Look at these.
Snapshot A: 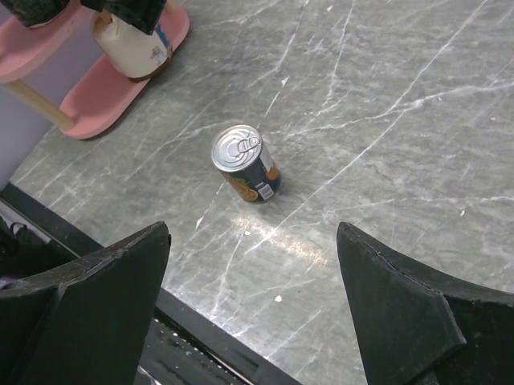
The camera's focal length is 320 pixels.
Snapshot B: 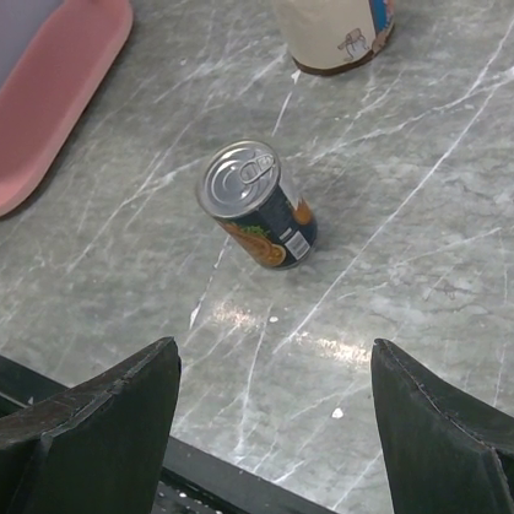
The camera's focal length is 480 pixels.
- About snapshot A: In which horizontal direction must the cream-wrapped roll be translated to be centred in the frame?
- right
